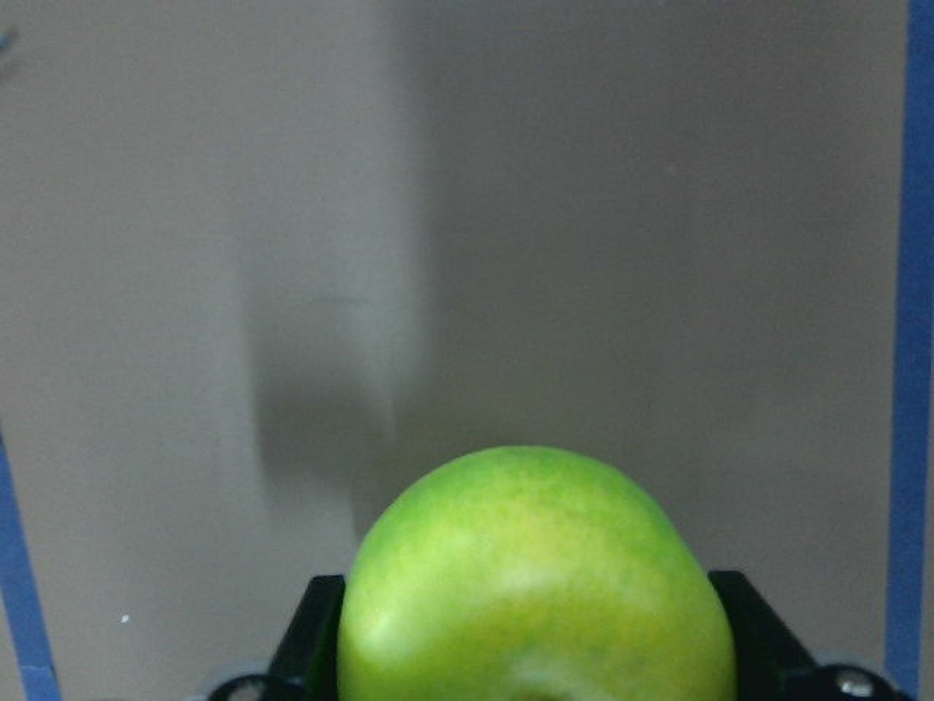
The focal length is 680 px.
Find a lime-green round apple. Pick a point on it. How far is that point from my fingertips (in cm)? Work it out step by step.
Where the fingertips would meet: pixel (523, 596), depth ~ 16.0 cm
Lime-green round apple: pixel (523, 576), depth ~ 10.6 cm
Forward = object depth - fingertip depth = 10.6 - 16.0 = -5.4 cm
Right of the fingertips ~ -0.4 cm
Down from the fingertips ~ -2.3 cm
Distance = sqrt(forward**2 + right**2 + down**2) = sqrt((-5.4)**2 + (-0.4)**2 + (-2.3)**2) = 5.9 cm
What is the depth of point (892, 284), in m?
0.165
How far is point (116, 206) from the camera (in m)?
0.157
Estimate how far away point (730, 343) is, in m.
0.167
